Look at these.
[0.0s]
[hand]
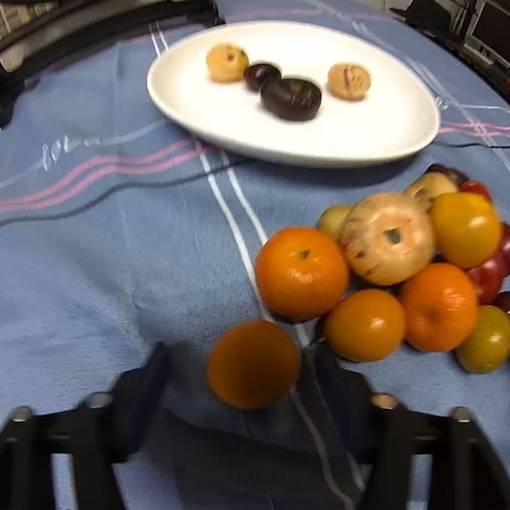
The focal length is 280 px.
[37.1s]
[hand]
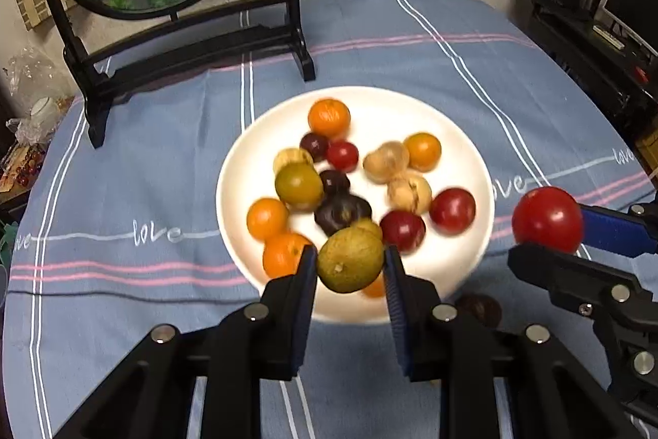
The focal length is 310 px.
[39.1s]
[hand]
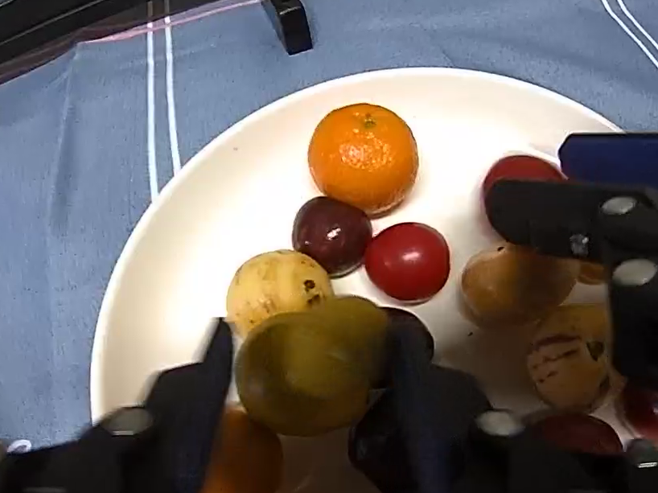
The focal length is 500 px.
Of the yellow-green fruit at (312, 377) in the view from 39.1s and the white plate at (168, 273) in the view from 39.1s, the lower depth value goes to the yellow-green fruit.
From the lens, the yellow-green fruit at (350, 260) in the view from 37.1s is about 4 inches away.
